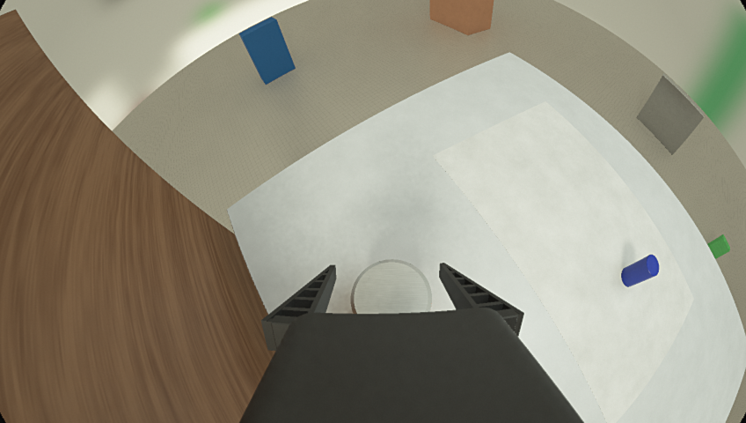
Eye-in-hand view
| side shift to align with the can seen at 391,289 | right: 0.6 cm |
| the cylinder seen at 640,270 lateral side vs the fingertips | right |
| alignment offset from the tool axis to the spot at 509,186 | right: 20.6 cm / up: 4.2 cm |
| the spot at 542,274 lateral offset from jaws | right: 22.6 cm |
| sideways alignment to the spot at 164,317 | left: 20.7 cm |
